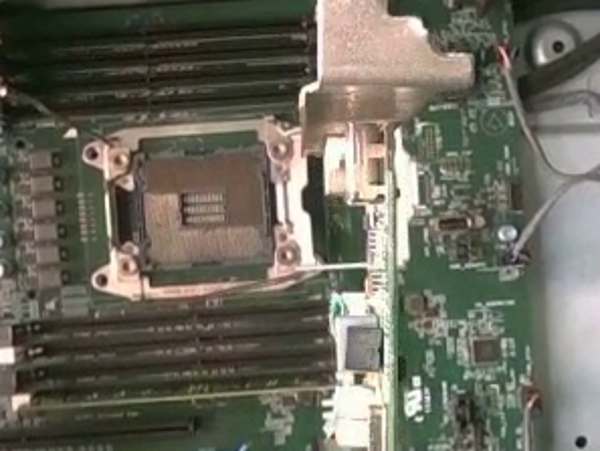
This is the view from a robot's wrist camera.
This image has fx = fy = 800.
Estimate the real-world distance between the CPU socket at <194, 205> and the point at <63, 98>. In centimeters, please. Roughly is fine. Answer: 7 centimeters
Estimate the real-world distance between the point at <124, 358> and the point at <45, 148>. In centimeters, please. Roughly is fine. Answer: 10 centimeters
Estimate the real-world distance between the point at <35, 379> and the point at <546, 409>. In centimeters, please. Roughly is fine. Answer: 23 centimeters
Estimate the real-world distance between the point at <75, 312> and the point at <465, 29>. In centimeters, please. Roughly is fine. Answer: 21 centimeters
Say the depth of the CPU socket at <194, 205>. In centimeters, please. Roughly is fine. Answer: 35 centimeters
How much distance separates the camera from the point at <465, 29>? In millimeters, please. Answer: 360 millimeters
